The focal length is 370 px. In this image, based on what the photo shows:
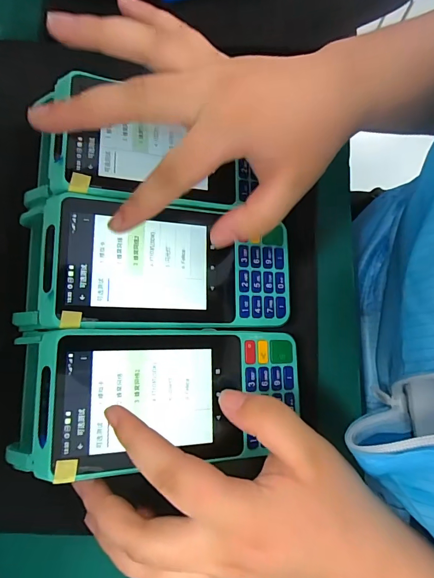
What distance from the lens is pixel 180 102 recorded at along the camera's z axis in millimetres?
170

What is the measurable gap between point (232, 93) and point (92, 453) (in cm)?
18.9

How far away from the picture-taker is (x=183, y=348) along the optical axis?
20.7 cm

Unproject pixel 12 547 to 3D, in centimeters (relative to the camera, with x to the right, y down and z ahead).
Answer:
(-12.6, 16.0, 22.6)

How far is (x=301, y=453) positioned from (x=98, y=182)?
177 mm

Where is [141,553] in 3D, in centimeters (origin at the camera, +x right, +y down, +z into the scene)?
(-3.4, 11.8, 16.3)

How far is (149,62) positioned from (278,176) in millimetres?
85

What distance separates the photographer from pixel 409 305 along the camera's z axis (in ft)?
0.572

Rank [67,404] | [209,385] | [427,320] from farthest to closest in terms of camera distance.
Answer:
1. [209,385]
2. [67,404]
3. [427,320]

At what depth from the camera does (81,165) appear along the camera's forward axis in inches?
8.17

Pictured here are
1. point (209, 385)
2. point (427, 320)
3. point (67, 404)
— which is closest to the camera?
point (427, 320)

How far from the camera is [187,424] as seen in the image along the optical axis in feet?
0.664

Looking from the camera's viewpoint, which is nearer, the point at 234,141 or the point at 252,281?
the point at 234,141

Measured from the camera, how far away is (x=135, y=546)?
164 mm

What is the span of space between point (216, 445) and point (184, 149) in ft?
0.522

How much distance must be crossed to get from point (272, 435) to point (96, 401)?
91 mm

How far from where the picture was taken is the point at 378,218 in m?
0.344

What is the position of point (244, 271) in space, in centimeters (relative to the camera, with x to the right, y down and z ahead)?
(1.7, -1.1, 22.9)

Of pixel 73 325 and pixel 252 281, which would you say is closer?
pixel 73 325

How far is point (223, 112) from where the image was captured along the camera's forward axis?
17.2cm

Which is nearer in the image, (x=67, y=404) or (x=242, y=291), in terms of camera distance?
(x=67, y=404)

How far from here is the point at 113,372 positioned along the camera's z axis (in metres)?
0.194

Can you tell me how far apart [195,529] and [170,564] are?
0.020m
